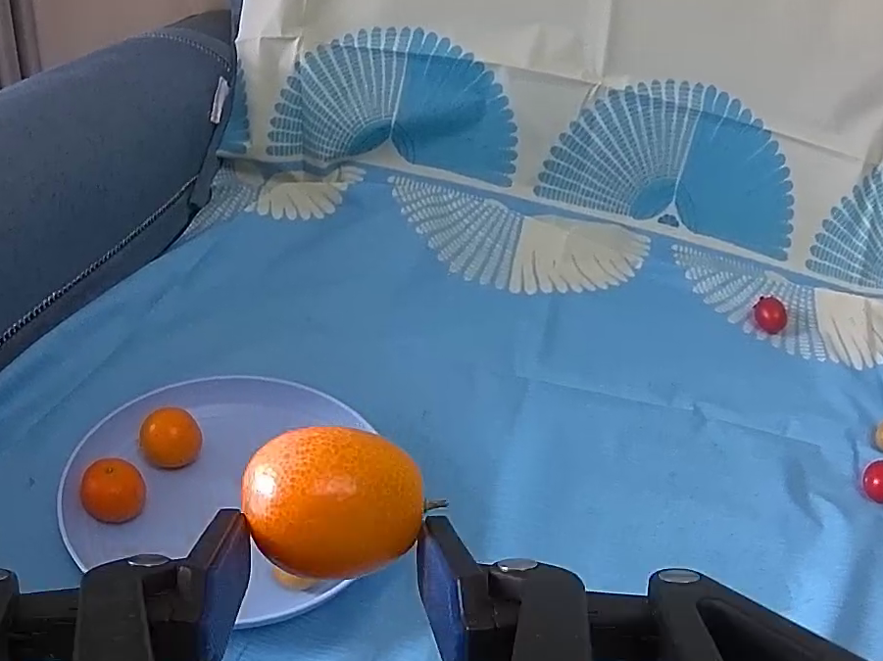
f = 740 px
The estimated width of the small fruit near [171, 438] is 39 mm.
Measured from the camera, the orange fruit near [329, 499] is 127 mm away.
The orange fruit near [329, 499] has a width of 34 mm.
